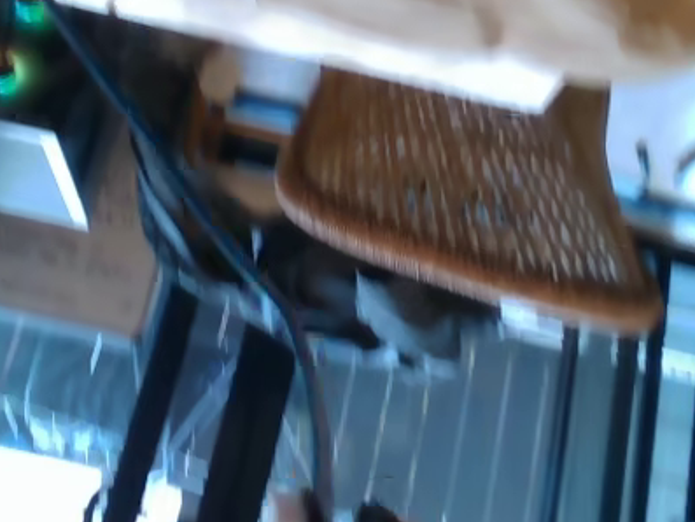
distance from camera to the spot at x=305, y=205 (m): 1.27
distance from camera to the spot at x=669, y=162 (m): 2.42
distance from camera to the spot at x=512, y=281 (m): 1.24
